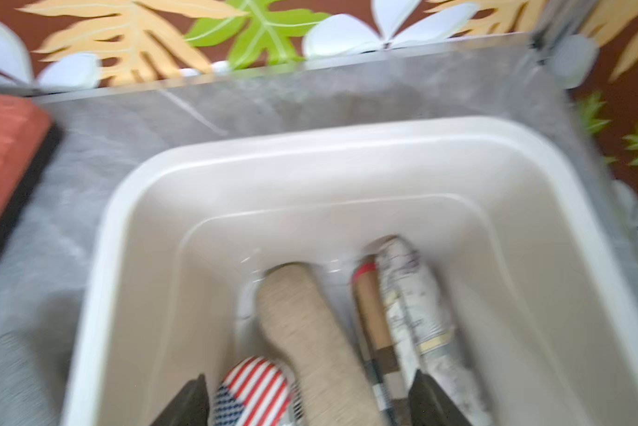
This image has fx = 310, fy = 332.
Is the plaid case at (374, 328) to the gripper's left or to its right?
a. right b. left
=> a
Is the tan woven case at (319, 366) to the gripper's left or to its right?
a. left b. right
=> b
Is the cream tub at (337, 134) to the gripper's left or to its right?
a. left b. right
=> b
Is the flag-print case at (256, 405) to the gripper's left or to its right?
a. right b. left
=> b
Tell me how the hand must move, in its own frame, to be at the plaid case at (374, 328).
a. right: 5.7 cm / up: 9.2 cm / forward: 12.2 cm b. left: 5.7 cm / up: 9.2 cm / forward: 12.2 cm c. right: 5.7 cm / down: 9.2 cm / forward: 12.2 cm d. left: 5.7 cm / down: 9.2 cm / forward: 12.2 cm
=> c
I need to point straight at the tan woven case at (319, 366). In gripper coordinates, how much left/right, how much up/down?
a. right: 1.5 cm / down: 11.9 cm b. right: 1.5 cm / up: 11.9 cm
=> a
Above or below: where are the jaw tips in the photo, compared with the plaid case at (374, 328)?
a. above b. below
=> b
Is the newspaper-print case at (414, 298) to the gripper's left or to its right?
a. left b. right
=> b
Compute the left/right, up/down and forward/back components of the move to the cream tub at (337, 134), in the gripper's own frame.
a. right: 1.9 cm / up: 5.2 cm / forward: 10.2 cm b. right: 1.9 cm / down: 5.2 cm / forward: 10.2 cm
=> a
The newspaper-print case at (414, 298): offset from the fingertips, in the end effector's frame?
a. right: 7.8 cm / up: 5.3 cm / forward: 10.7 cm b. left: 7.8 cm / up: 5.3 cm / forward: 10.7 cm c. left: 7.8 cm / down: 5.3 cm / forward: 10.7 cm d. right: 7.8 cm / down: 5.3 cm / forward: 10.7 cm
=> d
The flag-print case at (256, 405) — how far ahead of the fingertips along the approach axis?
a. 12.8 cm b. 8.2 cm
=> b
